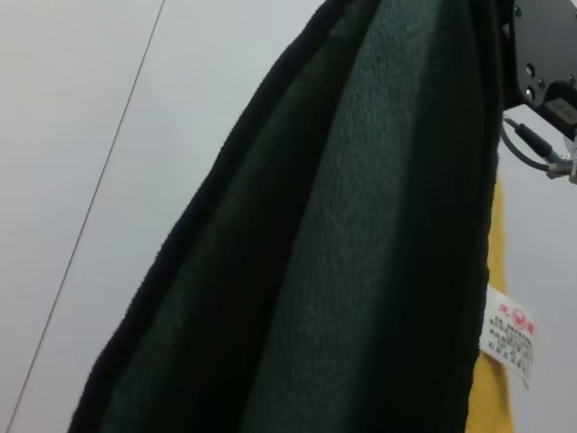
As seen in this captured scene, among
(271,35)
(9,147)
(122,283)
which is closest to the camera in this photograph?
(9,147)

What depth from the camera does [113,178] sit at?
629 millimetres

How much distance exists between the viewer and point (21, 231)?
541 mm

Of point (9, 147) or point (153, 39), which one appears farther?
point (153, 39)

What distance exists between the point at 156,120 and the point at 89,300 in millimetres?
174

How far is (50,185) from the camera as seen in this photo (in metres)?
0.564

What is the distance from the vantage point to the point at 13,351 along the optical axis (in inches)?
21.38

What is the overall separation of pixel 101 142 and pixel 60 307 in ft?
0.448

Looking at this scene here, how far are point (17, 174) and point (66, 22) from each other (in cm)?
12.2

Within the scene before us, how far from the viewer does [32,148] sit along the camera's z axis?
21.47 inches

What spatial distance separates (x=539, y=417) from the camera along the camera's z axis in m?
0.864

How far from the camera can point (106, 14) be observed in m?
0.606

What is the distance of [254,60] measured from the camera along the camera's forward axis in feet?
2.714

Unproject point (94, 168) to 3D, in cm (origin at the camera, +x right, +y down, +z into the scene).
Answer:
(-15.6, -3.9, 60.7)

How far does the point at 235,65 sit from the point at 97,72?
0.716 feet

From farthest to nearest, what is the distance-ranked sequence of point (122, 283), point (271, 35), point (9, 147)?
point (271, 35), point (122, 283), point (9, 147)

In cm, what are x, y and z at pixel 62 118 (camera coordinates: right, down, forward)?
(-17.1, -7.5, 57.1)

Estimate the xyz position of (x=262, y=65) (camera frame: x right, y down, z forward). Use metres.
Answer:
(-0.029, -0.169, 0.845)

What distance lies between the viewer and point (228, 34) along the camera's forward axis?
775 millimetres

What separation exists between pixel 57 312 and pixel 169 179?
0.175 meters

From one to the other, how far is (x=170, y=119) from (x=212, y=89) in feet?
0.260

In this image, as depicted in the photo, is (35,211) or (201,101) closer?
(35,211)
